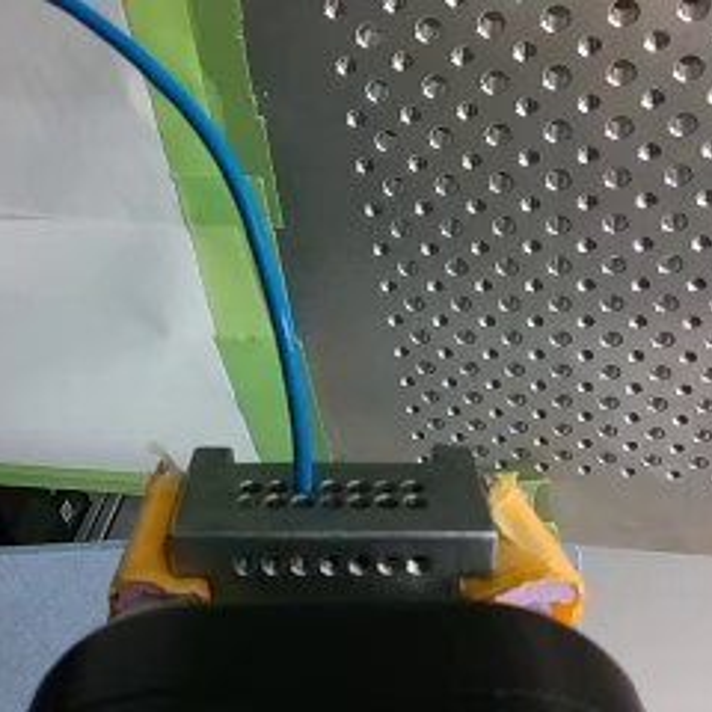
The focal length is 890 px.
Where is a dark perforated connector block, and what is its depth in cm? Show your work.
Pixel: (384, 538)
Edges: (173, 523), (490, 523)
Span in pixels = 490 - 173 = 317 px
Actual span: about 4.0 cm
Distance from the camera = focal length * actual span / span in pixels = 890 * 4.0 / 317 = 11.2 cm
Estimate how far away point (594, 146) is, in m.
0.312
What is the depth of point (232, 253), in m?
0.387
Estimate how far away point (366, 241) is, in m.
0.365
